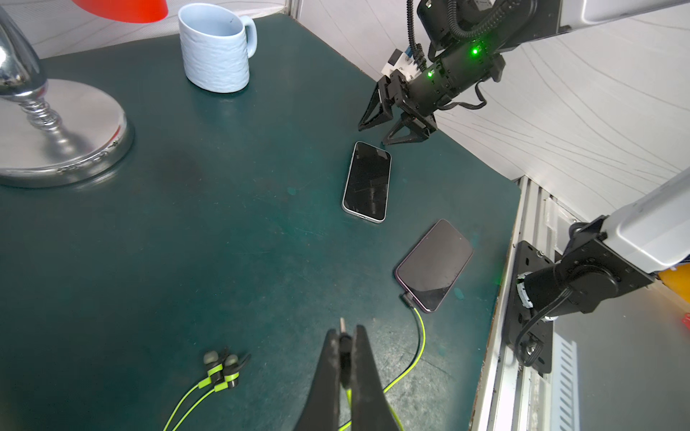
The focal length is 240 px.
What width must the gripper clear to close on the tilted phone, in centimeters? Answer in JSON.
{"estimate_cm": 7.4}

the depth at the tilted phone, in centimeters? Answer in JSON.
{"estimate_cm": 40.8}

